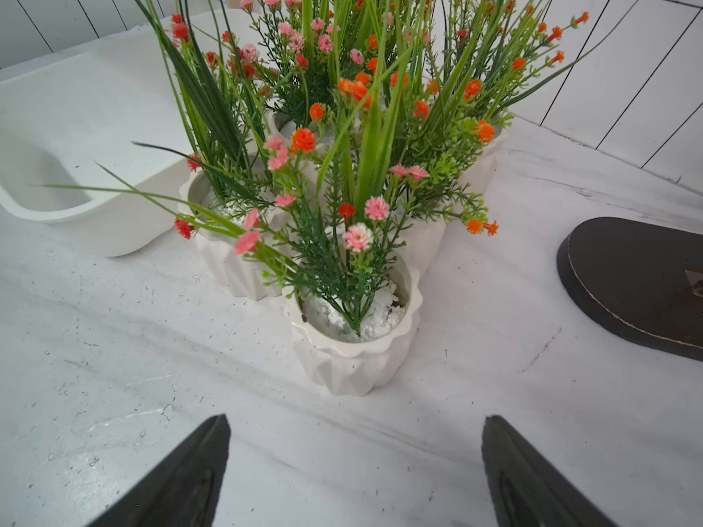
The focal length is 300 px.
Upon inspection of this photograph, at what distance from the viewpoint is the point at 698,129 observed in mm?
328

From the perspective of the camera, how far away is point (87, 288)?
26.2 cm

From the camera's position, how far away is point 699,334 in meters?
0.222

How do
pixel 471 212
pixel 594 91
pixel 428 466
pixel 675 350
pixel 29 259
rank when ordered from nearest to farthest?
pixel 471 212 < pixel 428 466 < pixel 675 350 < pixel 29 259 < pixel 594 91

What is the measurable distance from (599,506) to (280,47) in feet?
1.139

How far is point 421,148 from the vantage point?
0.162 metres

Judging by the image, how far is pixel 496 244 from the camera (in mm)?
292

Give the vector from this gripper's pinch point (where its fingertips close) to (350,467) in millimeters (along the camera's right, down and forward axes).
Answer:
(-2, 73, 96)

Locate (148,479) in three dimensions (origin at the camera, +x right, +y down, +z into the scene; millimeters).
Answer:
(-46, 46, 67)

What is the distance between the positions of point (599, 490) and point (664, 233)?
0.231 m

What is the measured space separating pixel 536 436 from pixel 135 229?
1.143ft

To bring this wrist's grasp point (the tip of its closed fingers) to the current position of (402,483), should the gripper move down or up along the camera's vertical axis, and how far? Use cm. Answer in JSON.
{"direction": "down", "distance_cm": 8.0}

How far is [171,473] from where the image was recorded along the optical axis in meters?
0.069

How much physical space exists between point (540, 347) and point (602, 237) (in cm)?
12.3

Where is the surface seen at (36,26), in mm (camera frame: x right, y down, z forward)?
(-542, -382, 509)

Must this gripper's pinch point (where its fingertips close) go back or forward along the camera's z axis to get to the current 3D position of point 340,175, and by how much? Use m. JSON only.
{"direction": "forward", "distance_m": 0.045}

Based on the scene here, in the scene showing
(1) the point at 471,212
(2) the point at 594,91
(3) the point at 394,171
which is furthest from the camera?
(2) the point at 594,91

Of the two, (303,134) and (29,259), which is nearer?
(303,134)

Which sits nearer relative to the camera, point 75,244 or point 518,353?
point 518,353

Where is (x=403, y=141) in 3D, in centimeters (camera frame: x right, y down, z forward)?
(2.9, -6.3, 16.2)

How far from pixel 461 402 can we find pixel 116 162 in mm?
438

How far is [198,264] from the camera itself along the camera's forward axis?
27.6cm

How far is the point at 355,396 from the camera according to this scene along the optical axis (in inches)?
8.46

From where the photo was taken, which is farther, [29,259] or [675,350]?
[29,259]

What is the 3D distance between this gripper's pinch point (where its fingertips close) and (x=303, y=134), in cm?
9.9

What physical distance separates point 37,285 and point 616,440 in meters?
0.475

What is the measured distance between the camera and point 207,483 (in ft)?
0.268
